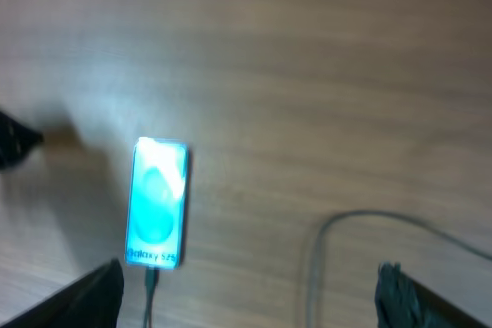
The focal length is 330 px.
> Could you tell me how far to the left or right the phone is from the fingers?
Roughly 0.114 meters left for the phone.
> From the camera, how far is the phone?
The phone sits about 0.388 meters away.
